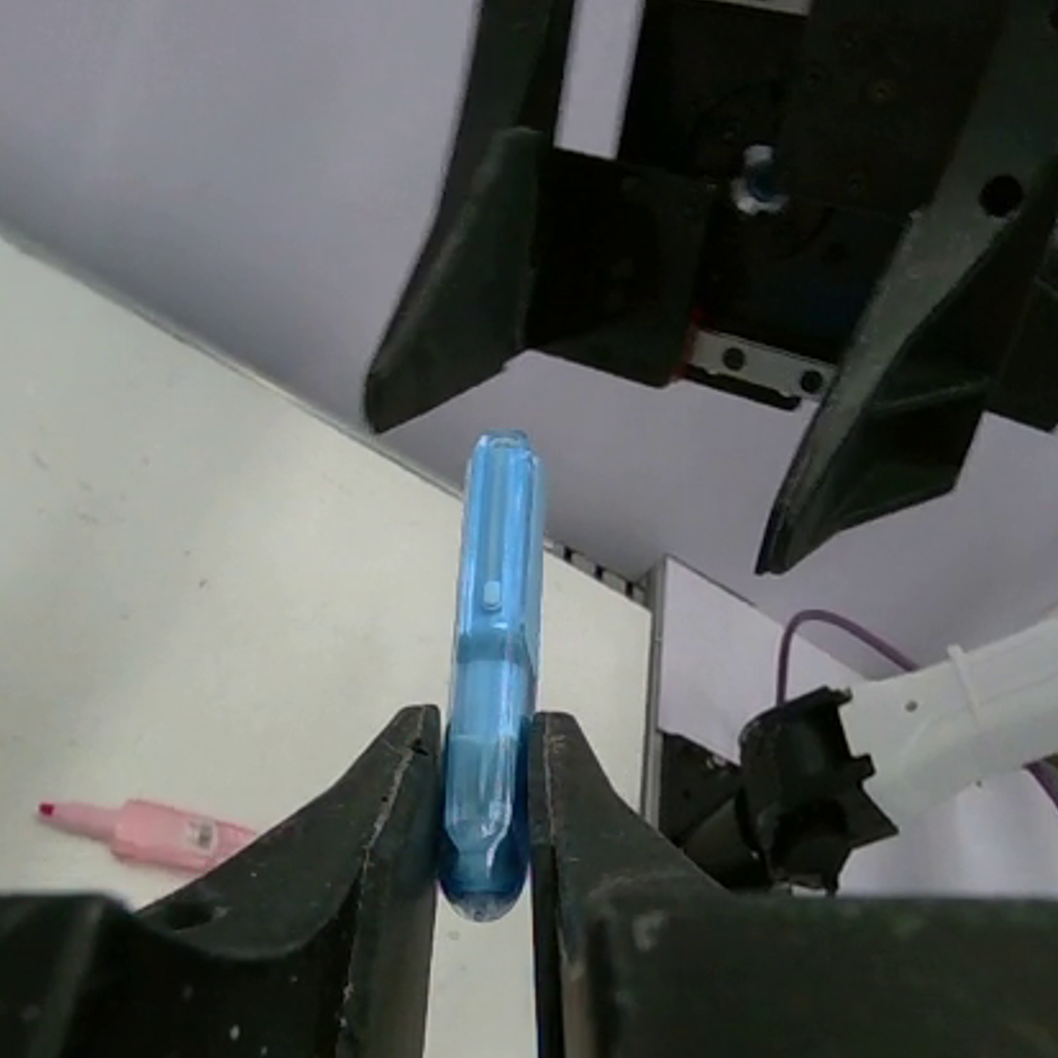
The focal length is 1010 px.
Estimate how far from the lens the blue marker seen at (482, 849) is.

about 13.1 centimetres

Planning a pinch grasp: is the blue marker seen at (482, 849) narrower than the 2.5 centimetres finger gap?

yes

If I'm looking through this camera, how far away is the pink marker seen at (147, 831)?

about 44.7 centimetres

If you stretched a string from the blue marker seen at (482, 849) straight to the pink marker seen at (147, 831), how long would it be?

about 36.1 centimetres

